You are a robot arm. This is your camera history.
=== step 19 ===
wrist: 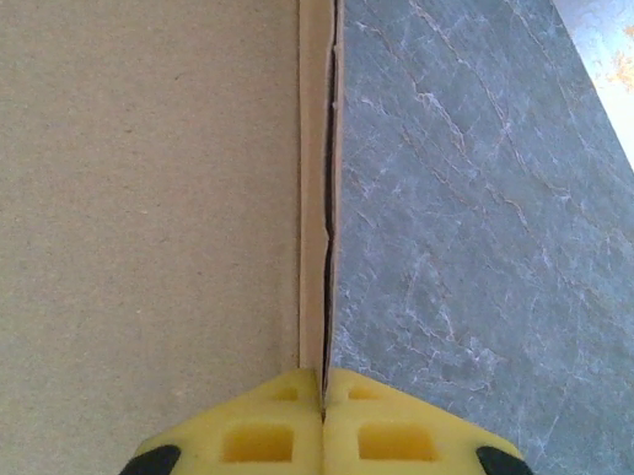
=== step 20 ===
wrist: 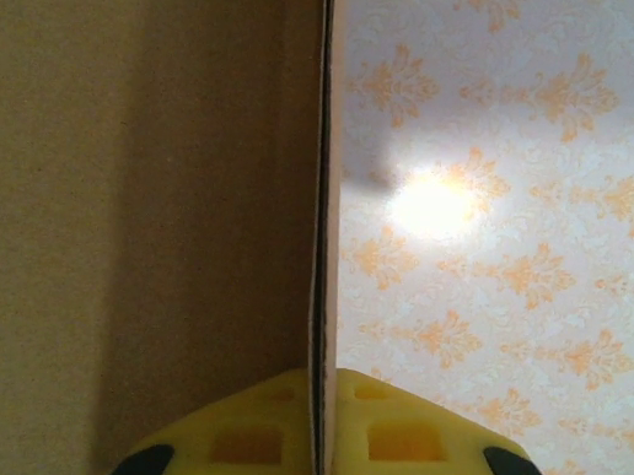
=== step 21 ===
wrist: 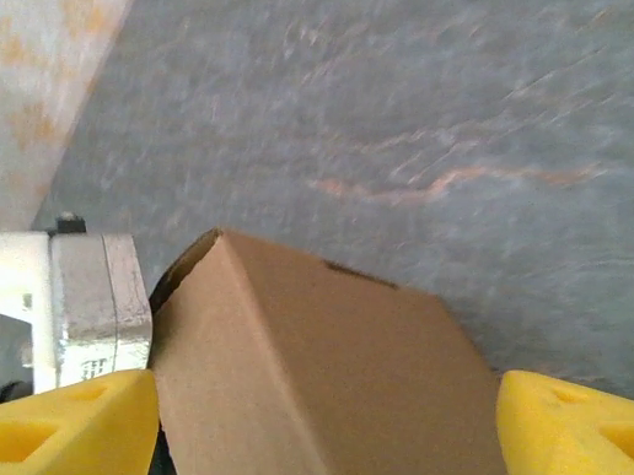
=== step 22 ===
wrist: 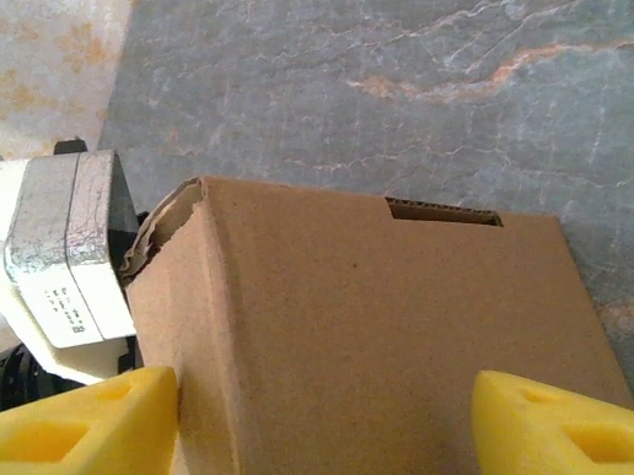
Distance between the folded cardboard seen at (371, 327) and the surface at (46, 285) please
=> Roughly 7.7 cm.
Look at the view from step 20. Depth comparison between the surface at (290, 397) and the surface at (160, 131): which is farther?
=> The surface at (160, 131).
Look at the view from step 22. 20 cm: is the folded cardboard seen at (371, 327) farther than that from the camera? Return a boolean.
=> False
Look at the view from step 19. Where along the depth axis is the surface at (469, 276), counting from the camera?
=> Roughly 25.6 cm.
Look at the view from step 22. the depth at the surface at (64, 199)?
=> Roughly 12.0 cm.
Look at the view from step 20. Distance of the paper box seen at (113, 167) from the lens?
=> Roughly 10.6 cm.
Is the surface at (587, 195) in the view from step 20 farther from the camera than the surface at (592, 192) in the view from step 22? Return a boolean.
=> True
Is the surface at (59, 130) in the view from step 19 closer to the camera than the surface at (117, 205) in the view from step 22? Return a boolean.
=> False
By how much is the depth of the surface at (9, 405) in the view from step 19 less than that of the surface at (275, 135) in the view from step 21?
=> 21.9 cm.
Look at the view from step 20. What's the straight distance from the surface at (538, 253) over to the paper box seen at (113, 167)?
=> Roughly 35.1 cm.
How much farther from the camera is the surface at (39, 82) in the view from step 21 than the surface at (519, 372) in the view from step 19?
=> 27.1 cm.
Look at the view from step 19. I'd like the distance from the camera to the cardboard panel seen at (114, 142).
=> Roughly 15.7 cm.
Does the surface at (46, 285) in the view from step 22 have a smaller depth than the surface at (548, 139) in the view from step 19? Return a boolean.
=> True
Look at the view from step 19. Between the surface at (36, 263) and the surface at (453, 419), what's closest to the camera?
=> The surface at (453, 419).
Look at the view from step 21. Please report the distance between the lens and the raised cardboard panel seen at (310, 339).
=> Roughly 13.3 cm.
